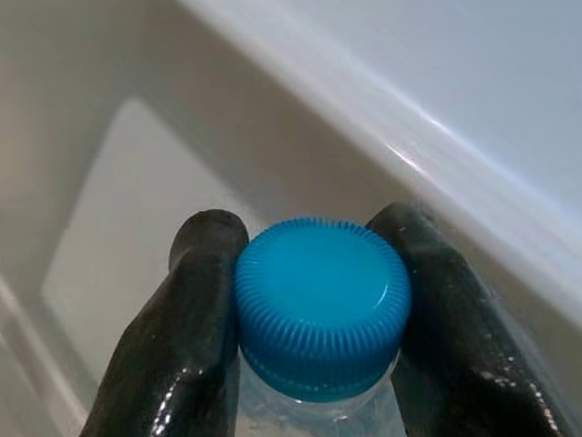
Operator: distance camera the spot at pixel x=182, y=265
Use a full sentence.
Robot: The spot at pixel x=182, y=265 lies at roughly 7.2 cm from the camera.
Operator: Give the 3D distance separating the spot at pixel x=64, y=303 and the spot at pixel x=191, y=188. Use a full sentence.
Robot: The straight-line distance between the spot at pixel x=64, y=303 and the spot at pixel x=191, y=188 is 15.0 cm.
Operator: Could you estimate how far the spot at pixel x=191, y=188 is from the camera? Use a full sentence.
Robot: The z-distance from the camera to the spot at pixel x=191, y=188 is 27.6 cm.
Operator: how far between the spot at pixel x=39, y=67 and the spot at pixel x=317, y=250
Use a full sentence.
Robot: As the crow flies, the spot at pixel x=39, y=67 to the spot at pixel x=317, y=250 is 26.4 cm.
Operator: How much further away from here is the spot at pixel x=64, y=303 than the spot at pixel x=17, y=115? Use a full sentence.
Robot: The extra depth of the spot at pixel x=64, y=303 over the spot at pixel x=17, y=115 is 5.8 cm.
